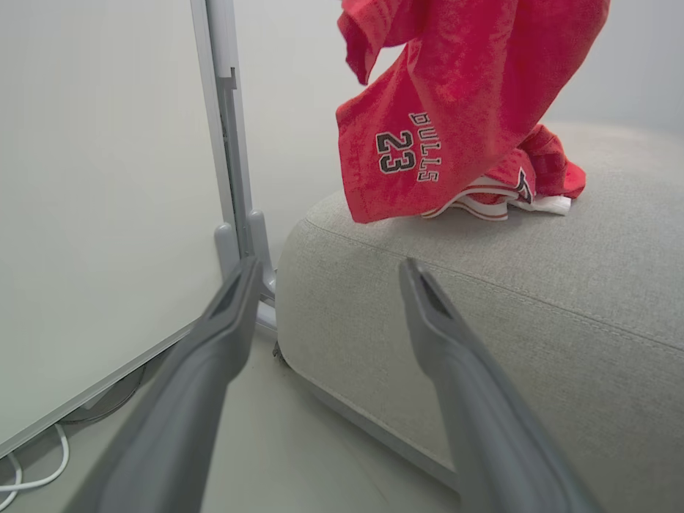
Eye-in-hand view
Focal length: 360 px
the crumpled garment at (521, 189) observed depth ... 33.1 cm
the white wall panel at (20, 174) observed depth ... 39.9 cm
the surface at (675, 414) observed depth ... 24.4 cm
the surface at (45, 178) observed depth ... 42.2 cm
the surface at (325, 239) observed depth ... 42.9 cm
the surface at (126, 92) observed depth ... 46.8 cm
lens-to-surface at (70, 382) distance ... 51.6 cm
